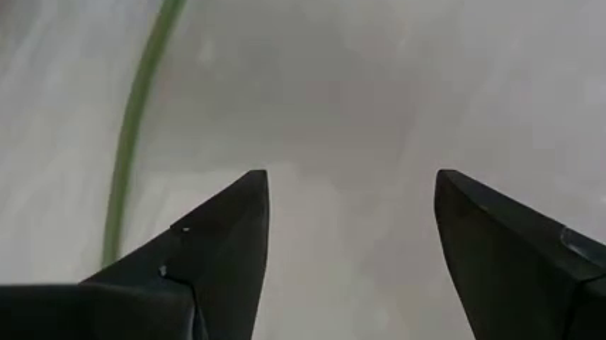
[INFO] L/R of the green stem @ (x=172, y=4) w.r.t. gripper: Left.
[INFO] end effector approach distance the green stem: 0.046 m.
